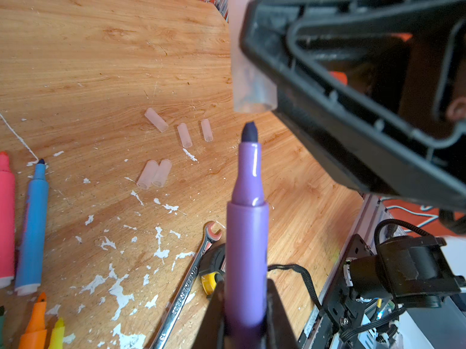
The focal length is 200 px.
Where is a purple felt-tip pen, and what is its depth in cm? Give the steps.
Location: (246, 237)
Edge pixels: (226, 242), (267, 243)
Span in the image = sqrt((267 - 226)^2 + (243 - 242)^2) = 41 px
True span ≈ 1.4 cm
Depth = focal length * true span / span in the image = 200 * 1.4 / 41 = 6.8 cm
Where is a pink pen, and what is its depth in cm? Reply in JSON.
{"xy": [2, 201], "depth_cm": 18.8}
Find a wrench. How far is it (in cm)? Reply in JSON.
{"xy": [174, 309], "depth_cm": 21.7}
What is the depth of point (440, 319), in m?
0.467
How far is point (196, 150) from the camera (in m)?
0.340
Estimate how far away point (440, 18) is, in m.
0.063
